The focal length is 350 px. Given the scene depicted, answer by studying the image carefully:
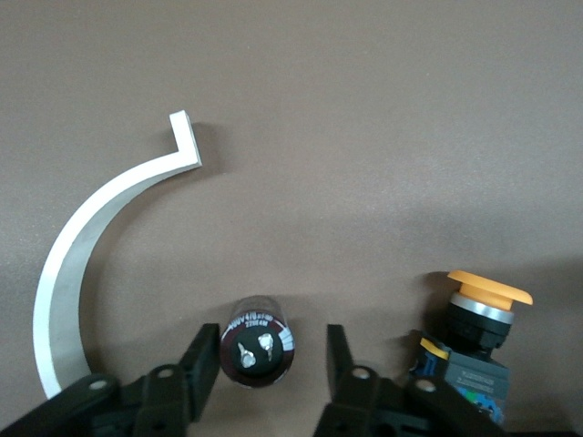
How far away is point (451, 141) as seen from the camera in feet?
0.64

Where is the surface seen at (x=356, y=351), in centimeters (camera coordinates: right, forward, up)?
(3.3, 18.5, -6.8)

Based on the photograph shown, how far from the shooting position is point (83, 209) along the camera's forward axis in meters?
0.15

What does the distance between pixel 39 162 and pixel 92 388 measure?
0.417 ft

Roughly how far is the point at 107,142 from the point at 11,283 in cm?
8.4

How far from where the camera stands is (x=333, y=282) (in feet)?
0.61

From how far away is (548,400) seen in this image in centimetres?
19.2

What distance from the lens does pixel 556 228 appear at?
0.646 feet

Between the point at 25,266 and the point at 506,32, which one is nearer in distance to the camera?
the point at 25,266

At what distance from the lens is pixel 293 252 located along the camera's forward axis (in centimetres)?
18.4

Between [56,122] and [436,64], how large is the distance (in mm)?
205

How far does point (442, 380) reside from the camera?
0.11 meters

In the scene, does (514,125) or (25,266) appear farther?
(514,125)

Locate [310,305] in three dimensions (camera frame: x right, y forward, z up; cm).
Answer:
(0.8, 18.4, -4.3)

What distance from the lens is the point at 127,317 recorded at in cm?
17.5

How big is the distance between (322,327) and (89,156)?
148mm
